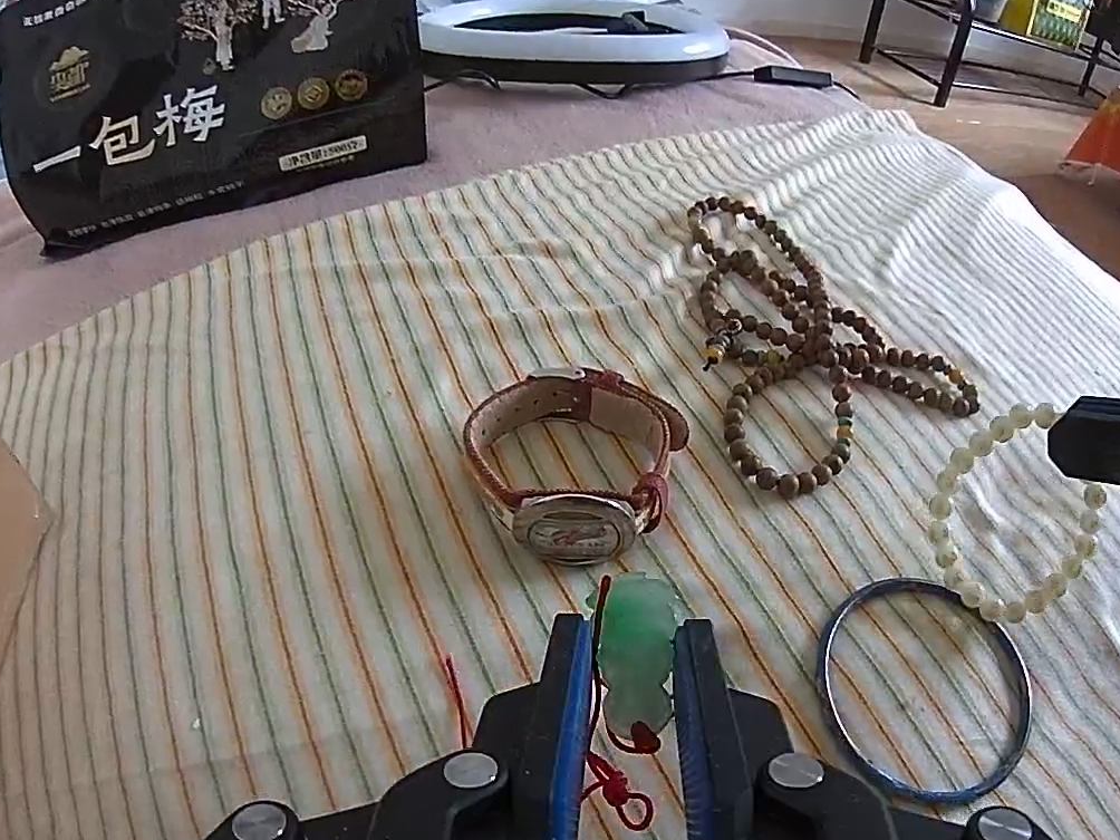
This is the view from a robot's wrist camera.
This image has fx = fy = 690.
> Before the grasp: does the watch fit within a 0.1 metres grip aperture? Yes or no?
Yes
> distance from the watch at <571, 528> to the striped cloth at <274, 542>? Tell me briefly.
Going straight from the watch at <571, 528> to the striped cloth at <274, 542> covers 0.087 metres.
